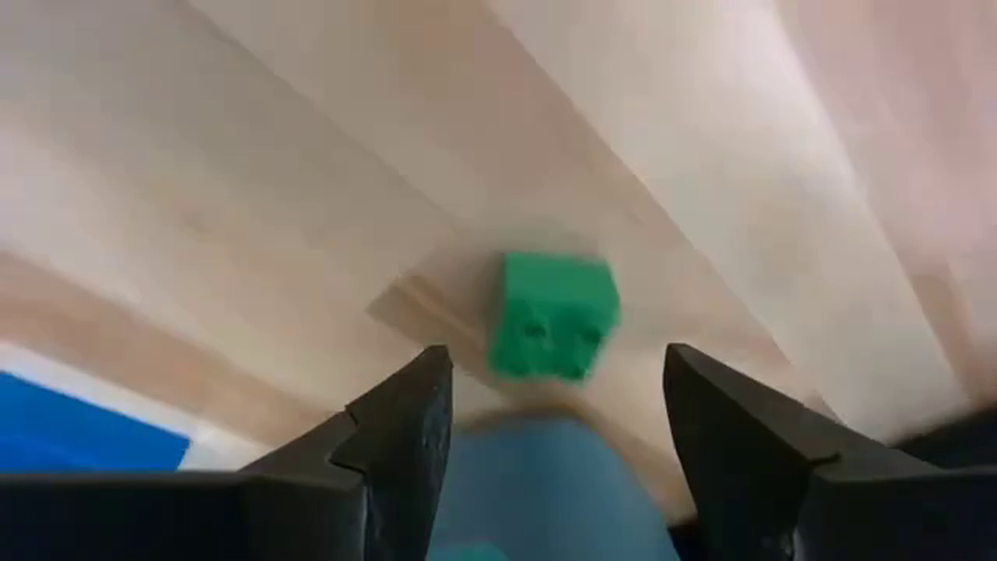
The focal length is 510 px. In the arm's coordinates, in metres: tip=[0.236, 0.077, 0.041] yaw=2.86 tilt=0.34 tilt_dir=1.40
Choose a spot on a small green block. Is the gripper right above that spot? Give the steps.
Small green block: at (553, 317)
Where the gripper would land: (543, 289)
Error right in the picture ≈ 0.003 m
Error up in the picture ≈ -0.005 m
Picture right, in the arm's axes = (cos(yaw), sin(yaw)) = (cos(2.86), sin(2.86)) = (-0.961, 0.278)
Picture up, in the arm's axes = (-sin(yaw), cos(yaw)) = (-0.278, -0.961)
Move = error right * picture right + error up * picture up = 0.003 * (-0.961, 0.278) + (-0.005) * (-0.278, -0.961) = (-0.001, 0.006) m
Goal = tip + move = (0.236, 0.077) + (-0.001, 0.006) = (0.235, 0.083) m
Length of the move = sqrt((-0.001)^2 + 0.006^2) = 0.006 m
Lined up (within 0.02 m)? 0.006 < 0.02, so yes
